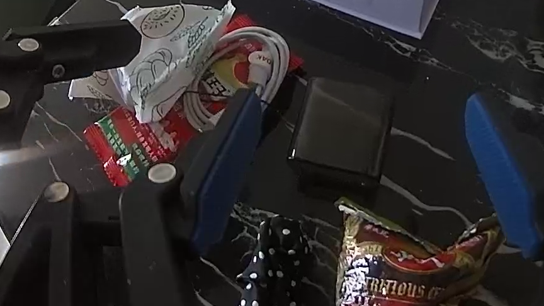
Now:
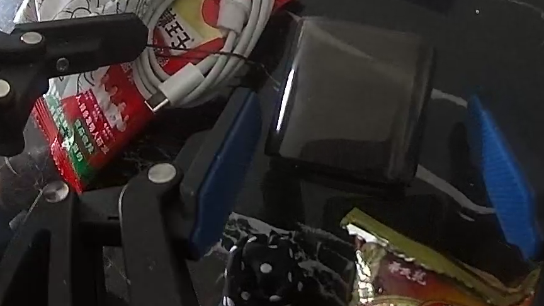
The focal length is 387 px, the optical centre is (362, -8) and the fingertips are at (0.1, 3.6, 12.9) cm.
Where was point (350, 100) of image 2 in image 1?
[342, 126]
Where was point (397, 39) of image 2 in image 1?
[370, 94]
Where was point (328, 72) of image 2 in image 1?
[323, 115]
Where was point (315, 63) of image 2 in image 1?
[314, 109]
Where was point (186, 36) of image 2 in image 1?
[223, 88]
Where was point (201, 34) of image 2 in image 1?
[235, 87]
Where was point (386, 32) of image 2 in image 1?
[363, 88]
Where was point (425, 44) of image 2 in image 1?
[389, 96]
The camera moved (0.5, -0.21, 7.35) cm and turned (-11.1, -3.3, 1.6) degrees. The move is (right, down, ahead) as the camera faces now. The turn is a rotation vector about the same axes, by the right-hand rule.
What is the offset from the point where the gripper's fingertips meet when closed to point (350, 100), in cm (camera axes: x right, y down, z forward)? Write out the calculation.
Same point in image 1: (342, 126)
Lens distortion: too large to triangulate
Depth by eye ≈ 10.5 cm
Right of the camera = (x − centre x) × depth ÷ focal length = (350 − 362) × 10.5 ÷ 387 = -0.3 cm
Down from the camera = (y − centre y) × depth ÷ focal length = (100 − (-8)) × 10.5 ÷ 387 = 2.9 cm
Offset = (right, down, depth) − fingertips = (-0.3, 2.9, 10.5) − (0.1, 3.6, 12.9) = (-0.4, -0.7, -2.4) cm
Would the fingertips close on that exact spot? maybe
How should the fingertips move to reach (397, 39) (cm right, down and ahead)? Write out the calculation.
Same point in image 1: (370, 94)
Lens distortion: too large to triangulate
Depth by eye ≈ 11.6 cm
Right of the camera = (x − centre x) × depth ÷ focal length = (397 − 362) × 11.6 ÷ 387 = 1.0 cm
Down from the camera = (y − centre y) × depth ÷ focal length = (39 − (-8)) × 11.6 ÷ 387 = 1.4 cm
Offset = (right, down, depth) − fingertips = (1.0, 1.4, 11.6) − (0.1, 3.6, 12.9) = (0.9, -2.2, -1.3) cm
Would the fingertips close on that exact spot? no
